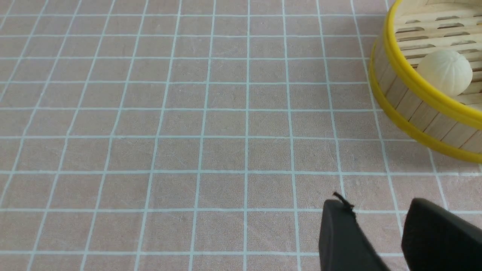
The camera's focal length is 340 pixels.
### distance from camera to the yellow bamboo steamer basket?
41.3cm

